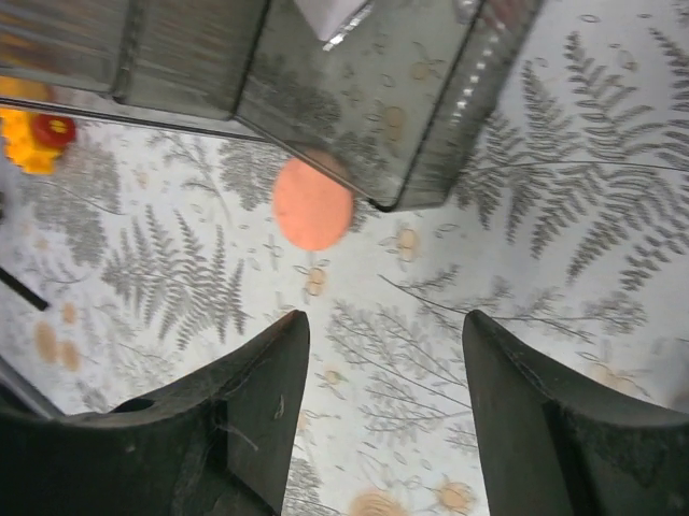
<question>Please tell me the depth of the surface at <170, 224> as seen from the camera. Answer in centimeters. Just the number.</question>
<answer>33.1</answer>
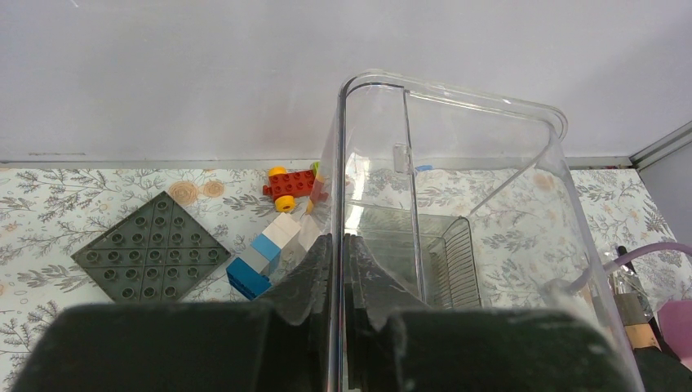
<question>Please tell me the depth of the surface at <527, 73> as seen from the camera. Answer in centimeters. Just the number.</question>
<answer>45.9</answer>
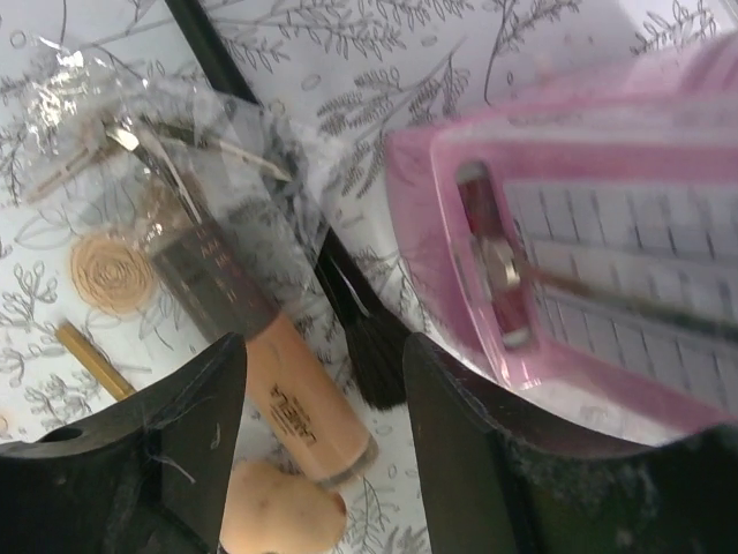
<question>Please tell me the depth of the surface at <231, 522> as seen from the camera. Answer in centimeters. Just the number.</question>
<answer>18.9</answer>
